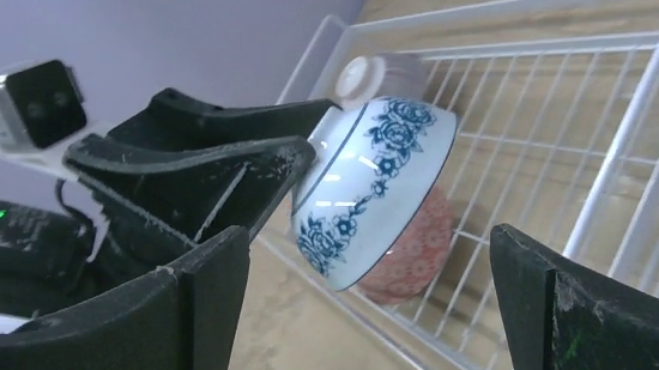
The rack at (599, 140) lands on which side, left or right, if the image is flipped side-to-side?
Left.
Panning which way, right or left, would be sensible if you want the rack at (599, 140) centred in the shot?
Right.
